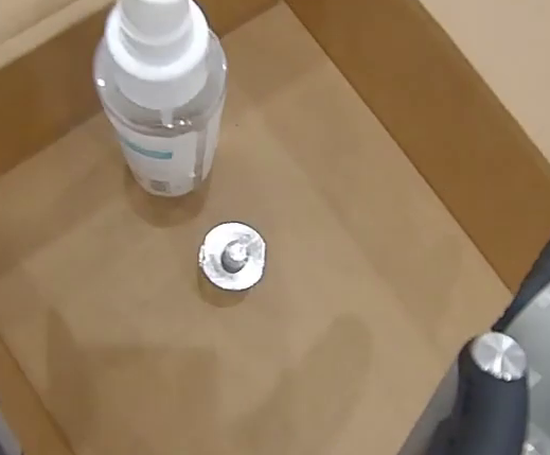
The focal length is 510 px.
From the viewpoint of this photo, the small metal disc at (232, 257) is 7.3 in away.
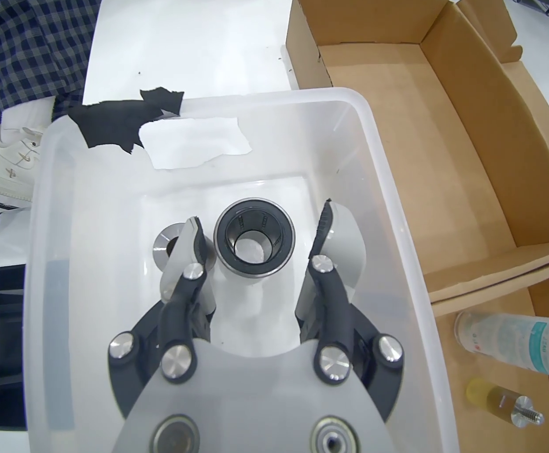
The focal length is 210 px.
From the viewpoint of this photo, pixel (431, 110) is 10.2 in away.
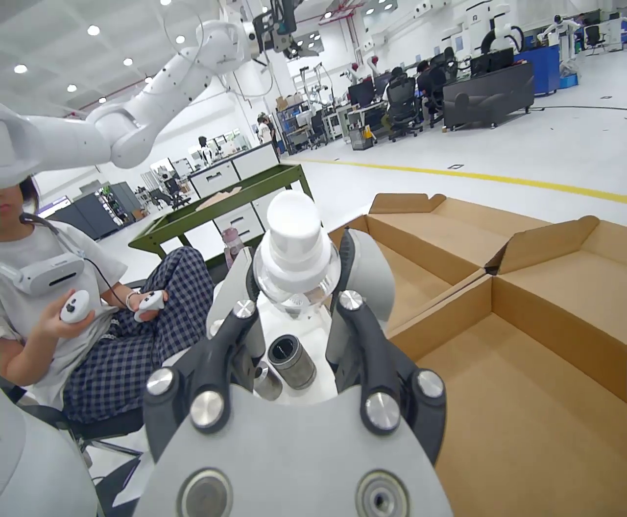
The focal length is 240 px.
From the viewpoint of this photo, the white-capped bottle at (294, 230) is 3.2 in away.
